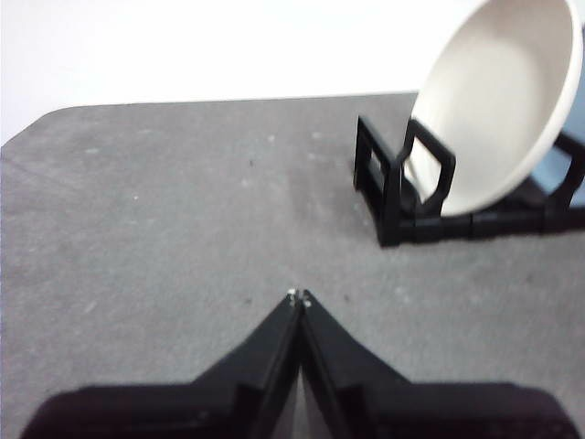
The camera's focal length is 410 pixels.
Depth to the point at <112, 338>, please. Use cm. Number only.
28.0

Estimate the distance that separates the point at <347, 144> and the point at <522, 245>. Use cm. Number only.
26.7

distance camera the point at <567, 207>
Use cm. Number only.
37.4

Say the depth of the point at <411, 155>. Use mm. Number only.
439

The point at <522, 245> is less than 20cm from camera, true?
No.

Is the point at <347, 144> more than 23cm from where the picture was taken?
Yes.

